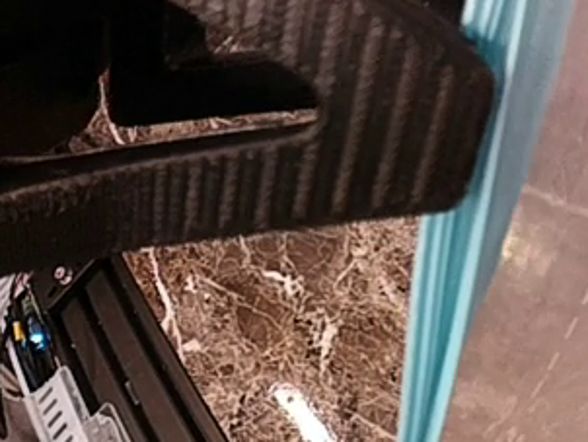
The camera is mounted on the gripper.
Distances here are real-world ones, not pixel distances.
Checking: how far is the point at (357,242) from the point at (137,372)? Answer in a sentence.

The distance is about 16.7 cm.

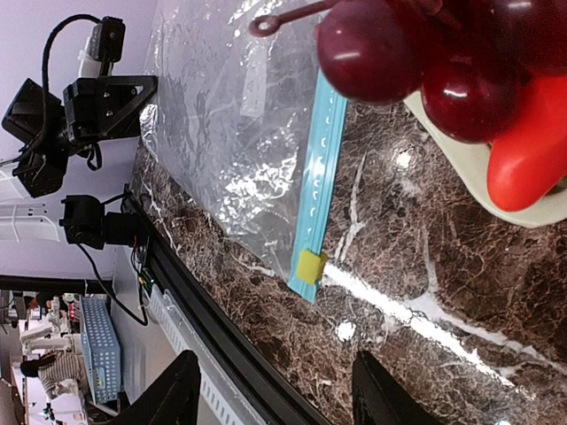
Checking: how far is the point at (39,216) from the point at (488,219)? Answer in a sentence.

The distance is about 58.2 cm.

